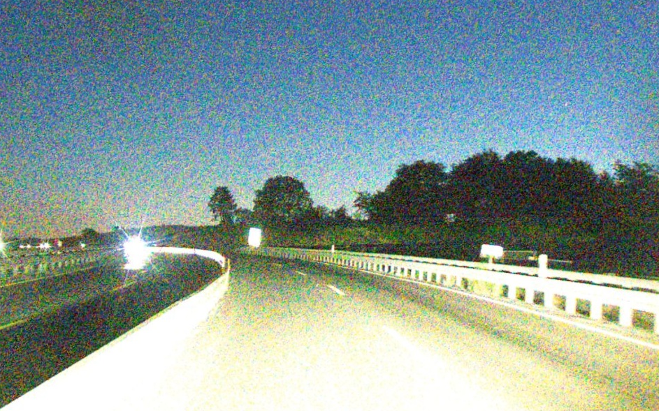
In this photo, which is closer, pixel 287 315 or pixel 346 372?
pixel 346 372

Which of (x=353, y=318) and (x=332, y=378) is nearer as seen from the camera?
(x=332, y=378)

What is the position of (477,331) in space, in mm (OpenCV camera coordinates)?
(2456, 1996, 18636)

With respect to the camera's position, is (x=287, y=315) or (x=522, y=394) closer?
(x=522, y=394)

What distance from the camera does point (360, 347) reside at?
1574cm

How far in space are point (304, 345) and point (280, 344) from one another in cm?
34

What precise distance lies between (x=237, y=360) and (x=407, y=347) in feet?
9.86

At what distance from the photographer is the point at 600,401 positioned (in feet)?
34.8

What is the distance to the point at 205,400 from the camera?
1057 centimetres

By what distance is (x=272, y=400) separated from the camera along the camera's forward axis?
34.7 ft

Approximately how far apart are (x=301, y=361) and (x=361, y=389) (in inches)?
108

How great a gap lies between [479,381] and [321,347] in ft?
12.9

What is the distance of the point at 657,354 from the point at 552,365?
7.40 ft

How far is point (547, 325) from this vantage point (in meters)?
20.4

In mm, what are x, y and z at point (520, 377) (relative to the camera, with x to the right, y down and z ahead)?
(2143, 1839, 12604)

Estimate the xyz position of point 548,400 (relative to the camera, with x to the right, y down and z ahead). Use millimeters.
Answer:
(2097, 1774, 10718)

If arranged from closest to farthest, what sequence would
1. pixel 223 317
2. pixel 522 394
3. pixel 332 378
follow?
1. pixel 522 394
2. pixel 332 378
3. pixel 223 317

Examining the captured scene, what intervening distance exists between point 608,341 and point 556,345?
1084 mm

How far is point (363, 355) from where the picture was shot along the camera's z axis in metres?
14.7

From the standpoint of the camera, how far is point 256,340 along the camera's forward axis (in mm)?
16612

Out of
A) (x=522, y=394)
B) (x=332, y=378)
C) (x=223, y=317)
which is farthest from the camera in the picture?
(x=223, y=317)

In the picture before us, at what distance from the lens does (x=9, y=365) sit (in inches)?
518

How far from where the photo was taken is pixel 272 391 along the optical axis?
36.5ft
